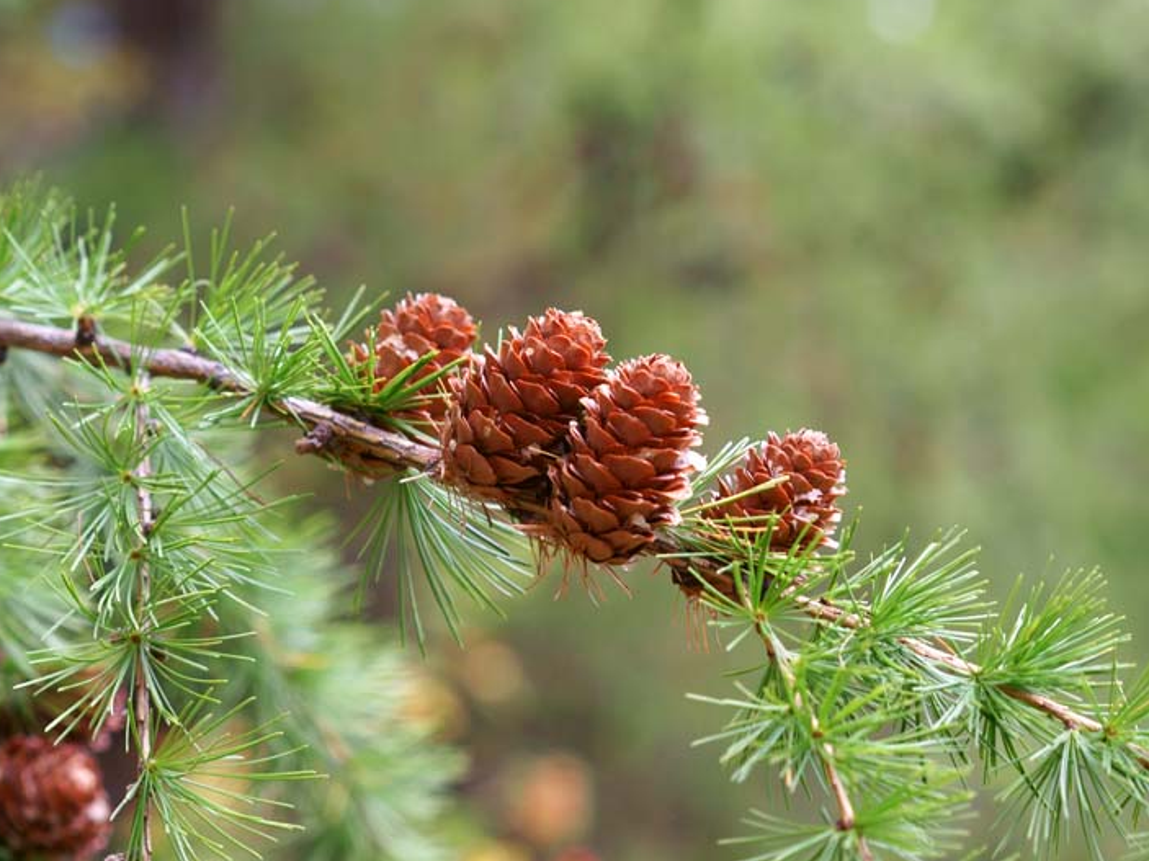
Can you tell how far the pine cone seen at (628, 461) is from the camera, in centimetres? 27.1 cm
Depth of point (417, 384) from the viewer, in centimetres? 28.9 cm
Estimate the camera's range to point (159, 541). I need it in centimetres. 27.9 cm
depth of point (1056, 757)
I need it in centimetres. 27.2 cm
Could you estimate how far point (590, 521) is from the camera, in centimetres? 27.1 cm
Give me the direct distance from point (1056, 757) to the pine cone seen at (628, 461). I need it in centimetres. 7.5 cm
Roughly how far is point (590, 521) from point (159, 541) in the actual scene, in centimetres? 6.4 cm
